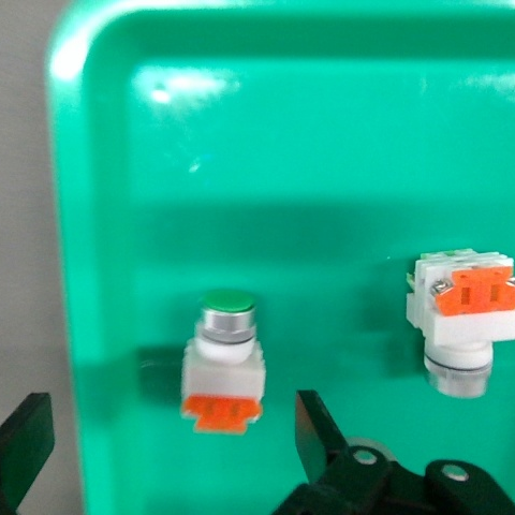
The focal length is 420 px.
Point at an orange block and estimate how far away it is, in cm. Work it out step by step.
Pixel: (483, 290)
Endpoints: (479, 268), (483, 311)
Span in the image = √((483 - 479)² + (311 - 268)²) = 43 px
True span ≈ 1.9 cm
Distance = focal length × true span / span in the image = 420 × 1.9 / 43 = 18.6 cm
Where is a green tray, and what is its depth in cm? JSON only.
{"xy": [280, 150], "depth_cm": 18.5}
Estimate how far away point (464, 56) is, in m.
0.17
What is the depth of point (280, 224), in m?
0.20
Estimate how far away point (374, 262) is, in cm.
19.9
